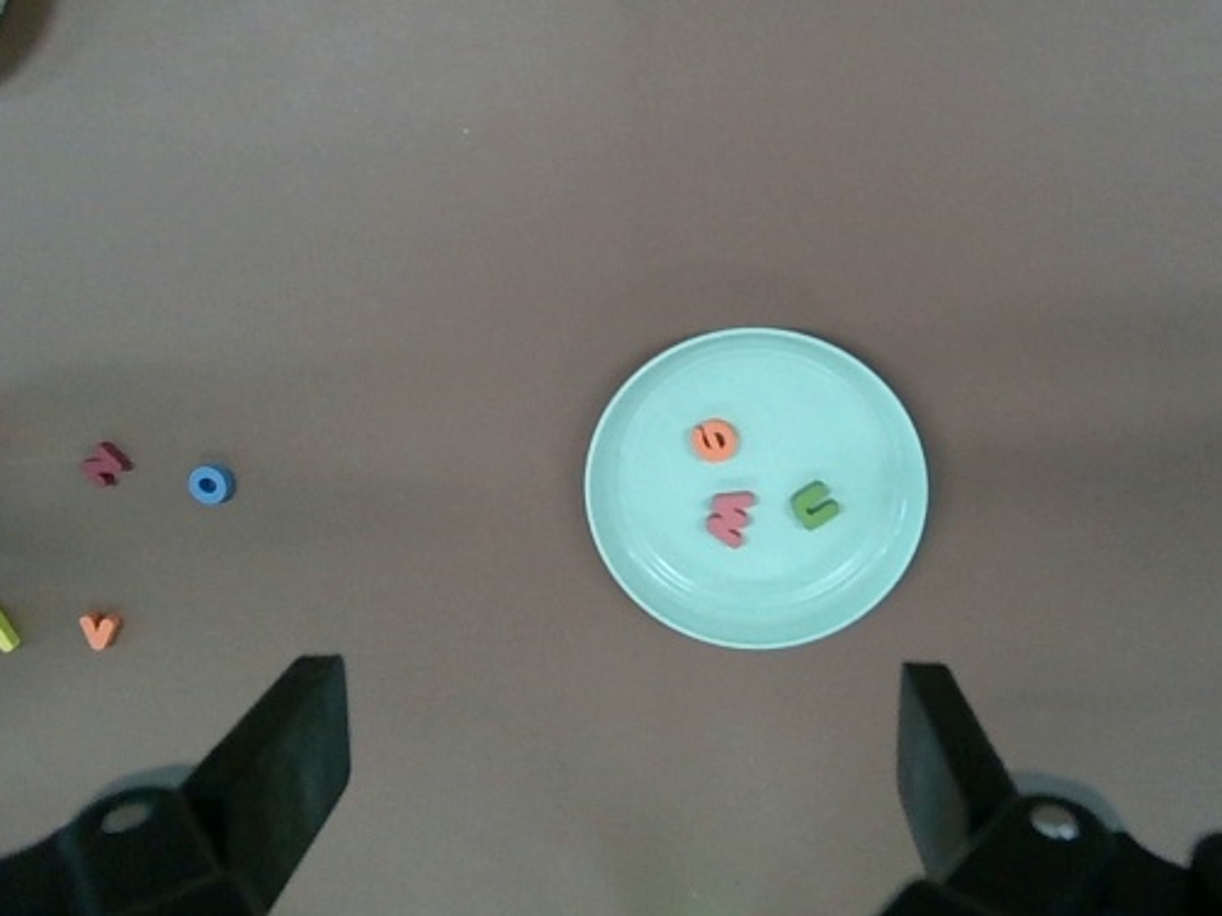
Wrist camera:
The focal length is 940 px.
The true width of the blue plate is 197 mm.
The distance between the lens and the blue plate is 552 mm.
